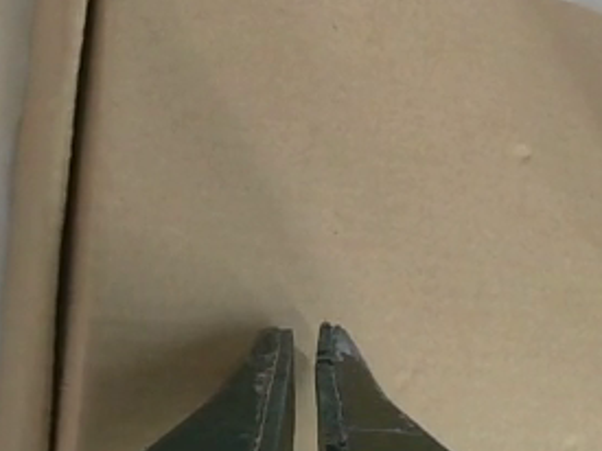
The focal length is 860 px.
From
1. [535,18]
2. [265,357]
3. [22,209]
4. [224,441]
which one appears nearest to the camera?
[224,441]

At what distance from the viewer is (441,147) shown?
18.2 centimetres

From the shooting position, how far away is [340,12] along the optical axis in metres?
0.172

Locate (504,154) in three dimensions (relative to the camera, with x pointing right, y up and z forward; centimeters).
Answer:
(4.5, 1.6, 19.1)

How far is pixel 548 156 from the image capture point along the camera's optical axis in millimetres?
199

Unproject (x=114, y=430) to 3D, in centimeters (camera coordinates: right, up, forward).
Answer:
(-3.1, -3.4, 14.0)

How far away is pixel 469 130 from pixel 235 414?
10.4 cm

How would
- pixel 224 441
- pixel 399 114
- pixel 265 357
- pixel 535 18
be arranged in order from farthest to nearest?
pixel 535 18 → pixel 399 114 → pixel 265 357 → pixel 224 441

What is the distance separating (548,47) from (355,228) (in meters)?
0.074

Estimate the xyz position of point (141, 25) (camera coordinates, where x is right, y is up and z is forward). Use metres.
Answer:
(-0.028, 0.035, 0.149)

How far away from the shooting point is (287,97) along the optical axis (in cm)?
16.3

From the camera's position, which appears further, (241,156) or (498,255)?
(498,255)

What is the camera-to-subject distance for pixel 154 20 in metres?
0.151

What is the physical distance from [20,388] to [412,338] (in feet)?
0.249

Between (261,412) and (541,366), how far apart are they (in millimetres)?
105

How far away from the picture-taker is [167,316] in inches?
5.76

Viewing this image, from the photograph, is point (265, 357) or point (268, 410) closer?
point (268, 410)

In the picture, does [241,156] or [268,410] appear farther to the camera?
[241,156]

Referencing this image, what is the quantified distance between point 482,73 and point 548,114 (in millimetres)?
22

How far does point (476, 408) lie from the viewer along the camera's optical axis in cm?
18.0

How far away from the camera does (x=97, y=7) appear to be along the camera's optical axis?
5.82 inches

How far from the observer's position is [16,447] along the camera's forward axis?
0.143 metres

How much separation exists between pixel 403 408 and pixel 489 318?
0.029 metres
